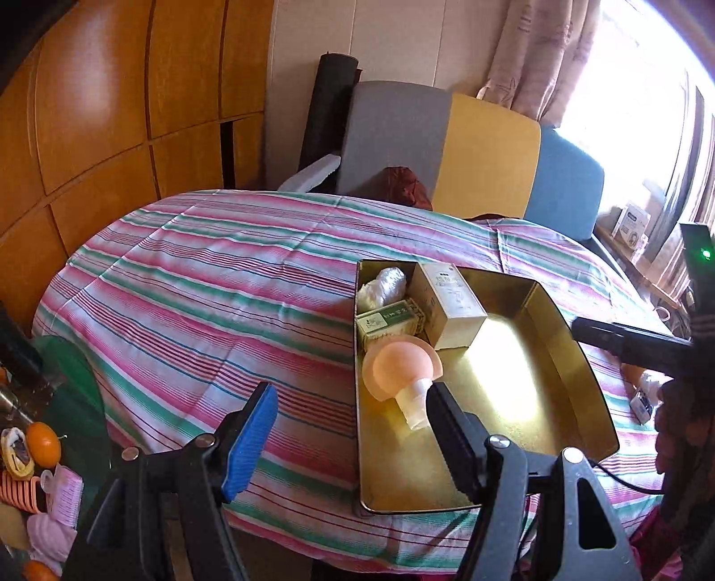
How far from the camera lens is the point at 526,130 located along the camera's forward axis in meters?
0.723

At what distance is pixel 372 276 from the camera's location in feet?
1.107

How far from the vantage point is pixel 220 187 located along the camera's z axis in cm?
101.9

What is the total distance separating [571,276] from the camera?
468mm

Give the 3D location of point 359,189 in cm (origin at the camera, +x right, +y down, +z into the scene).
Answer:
(3.0, -48.6, 101.5)

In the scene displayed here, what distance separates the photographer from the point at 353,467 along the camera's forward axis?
0.670 feet

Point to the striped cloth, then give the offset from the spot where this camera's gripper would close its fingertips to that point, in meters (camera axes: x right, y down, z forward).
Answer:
[201,286], offset (-0.214, -0.071, 0.220)

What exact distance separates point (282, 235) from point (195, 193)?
37.7 cm

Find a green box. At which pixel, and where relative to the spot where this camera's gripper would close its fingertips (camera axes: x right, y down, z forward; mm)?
(391, 318), offset (42, -28, 155)

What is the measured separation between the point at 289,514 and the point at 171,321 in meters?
0.266

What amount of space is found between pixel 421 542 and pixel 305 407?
0.532 feet

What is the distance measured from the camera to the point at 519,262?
48.1 centimetres

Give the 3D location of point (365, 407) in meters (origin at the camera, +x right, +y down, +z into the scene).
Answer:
(0.013, 0.089, 0.245)

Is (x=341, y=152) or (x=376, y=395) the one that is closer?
(x=376, y=395)

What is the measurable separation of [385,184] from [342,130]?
1.031 ft

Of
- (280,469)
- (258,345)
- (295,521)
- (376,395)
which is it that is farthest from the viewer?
(258,345)

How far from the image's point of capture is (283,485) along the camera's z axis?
18.7 cm

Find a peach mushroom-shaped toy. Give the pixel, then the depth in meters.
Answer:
(400,371), 0.236 meters

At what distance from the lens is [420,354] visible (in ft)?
0.819

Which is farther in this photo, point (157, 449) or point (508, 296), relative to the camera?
point (508, 296)
